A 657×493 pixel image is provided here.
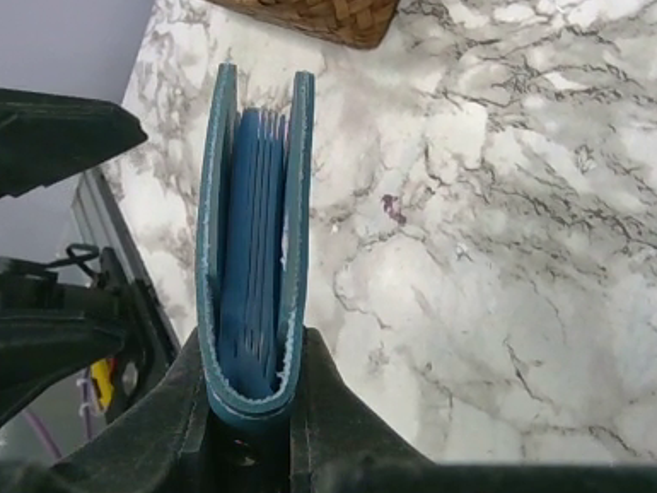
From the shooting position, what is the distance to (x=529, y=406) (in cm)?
26.7

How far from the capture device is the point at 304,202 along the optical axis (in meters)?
0.11

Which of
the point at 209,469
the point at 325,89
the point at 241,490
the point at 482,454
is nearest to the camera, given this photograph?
the point at 209,469

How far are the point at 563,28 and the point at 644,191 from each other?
0.08m

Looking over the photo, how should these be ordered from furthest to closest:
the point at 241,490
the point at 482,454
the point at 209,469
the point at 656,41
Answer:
the point at 482,454 → the point at 656,41 → the point at 241,490 → the point at 209,469

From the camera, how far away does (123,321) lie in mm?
635

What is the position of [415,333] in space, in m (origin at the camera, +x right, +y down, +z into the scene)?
(0.042, 0.042, 0.326)

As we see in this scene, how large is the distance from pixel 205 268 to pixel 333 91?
0.33m

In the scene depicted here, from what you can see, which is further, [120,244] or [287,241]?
[120,244]

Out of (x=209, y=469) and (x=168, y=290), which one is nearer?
(x=209, y=469)

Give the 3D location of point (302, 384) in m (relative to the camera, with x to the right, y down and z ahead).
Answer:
(-0.004, 0.022, 0.105)

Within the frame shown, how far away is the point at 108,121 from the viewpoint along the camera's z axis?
0.18 meters

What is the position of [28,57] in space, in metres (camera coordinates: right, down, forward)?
(-0.350, -0.221, 0.761)

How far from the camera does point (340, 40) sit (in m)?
0.39

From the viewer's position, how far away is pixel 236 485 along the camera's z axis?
10.3 centimetres

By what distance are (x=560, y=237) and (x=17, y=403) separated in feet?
0.67

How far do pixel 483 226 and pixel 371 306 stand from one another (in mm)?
82

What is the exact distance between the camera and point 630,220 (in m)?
0.25

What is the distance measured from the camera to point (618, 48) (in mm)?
262

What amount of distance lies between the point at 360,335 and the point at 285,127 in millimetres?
246

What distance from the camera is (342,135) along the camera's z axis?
403mm

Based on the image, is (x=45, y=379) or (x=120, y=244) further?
(x=120, y=244)

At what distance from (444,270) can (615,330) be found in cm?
9.0
